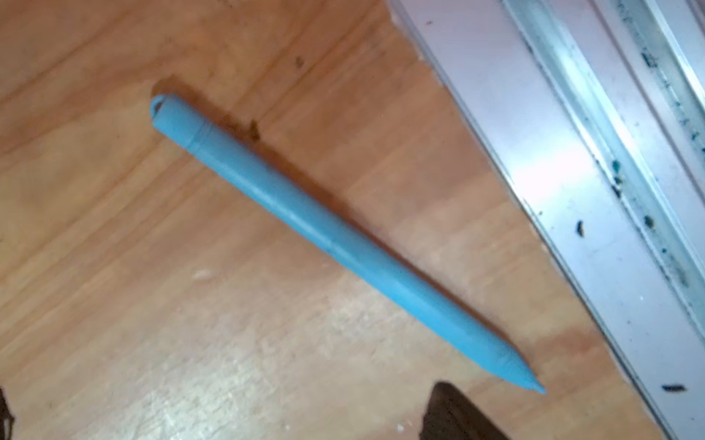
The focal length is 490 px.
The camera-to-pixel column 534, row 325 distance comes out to 150mm.
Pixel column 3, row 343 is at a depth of 120mm.
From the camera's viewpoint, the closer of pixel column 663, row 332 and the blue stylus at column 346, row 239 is the blue stylus at column 346, row 239.
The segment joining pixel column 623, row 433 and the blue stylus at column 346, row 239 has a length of 95mm.
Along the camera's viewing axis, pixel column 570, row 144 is 141mm out.
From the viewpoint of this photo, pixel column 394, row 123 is 122mm away.
